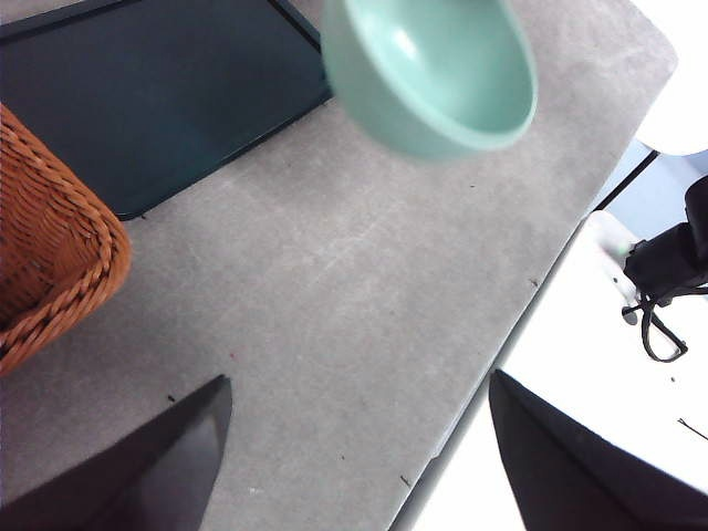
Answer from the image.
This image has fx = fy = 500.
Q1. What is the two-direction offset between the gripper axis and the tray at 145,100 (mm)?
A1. left by 159mm / up by 56mm

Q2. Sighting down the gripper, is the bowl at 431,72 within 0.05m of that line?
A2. no

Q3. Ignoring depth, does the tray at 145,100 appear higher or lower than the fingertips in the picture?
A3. higher

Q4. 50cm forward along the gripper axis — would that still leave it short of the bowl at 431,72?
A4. no

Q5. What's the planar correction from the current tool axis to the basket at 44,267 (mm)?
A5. left by 182mm / down by 31mm

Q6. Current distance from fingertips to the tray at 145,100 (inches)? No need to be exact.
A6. ~13in

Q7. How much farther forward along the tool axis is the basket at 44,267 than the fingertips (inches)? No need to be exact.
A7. ~7in

